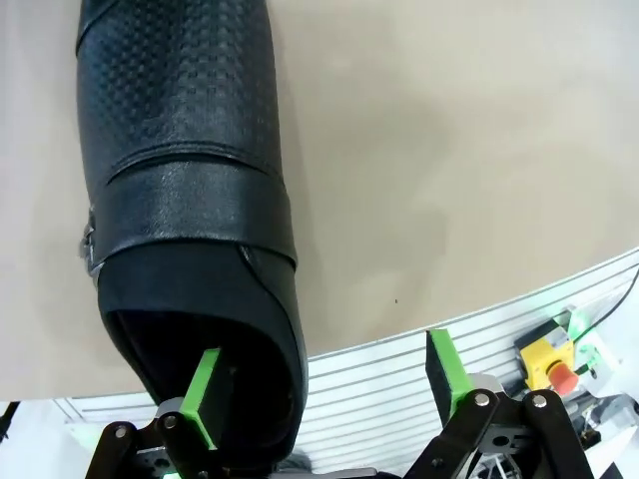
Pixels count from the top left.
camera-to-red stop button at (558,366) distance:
40.5 centimeters.
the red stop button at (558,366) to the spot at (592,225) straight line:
28.6 centimeters.
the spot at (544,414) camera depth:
8.1 centimeters.
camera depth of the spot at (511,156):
18.9 centimeters.
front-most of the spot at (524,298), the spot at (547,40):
The spot at (547,40).
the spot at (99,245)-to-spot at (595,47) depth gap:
5.6 centimeters.
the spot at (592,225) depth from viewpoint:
22.2 centimeters.
